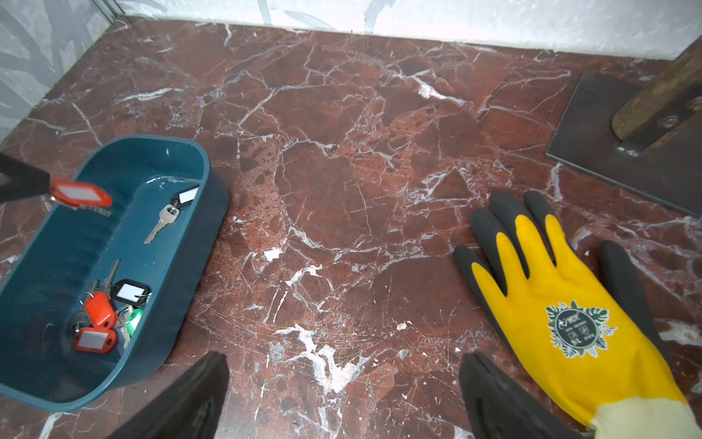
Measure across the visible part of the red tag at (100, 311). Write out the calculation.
Real span ≈ 4.7 cm
Endpoints: (93, 292), (107, 329)
Apparent span = sqrt((107 - 93)^2 + (329 - 292)^2) = 40 px
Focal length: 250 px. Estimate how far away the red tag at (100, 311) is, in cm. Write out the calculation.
Depth = focal length * real span / apparent span = 250 * 4.7 / 40 = 29.4 cm
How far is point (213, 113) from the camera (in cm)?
38.4
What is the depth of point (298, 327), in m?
0.252
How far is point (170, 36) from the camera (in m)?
0.480
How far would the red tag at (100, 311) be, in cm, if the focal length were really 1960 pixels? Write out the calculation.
Depth = focal length * real span / apparent span = 1960 * 4.7 / 40 = 230.3 cm
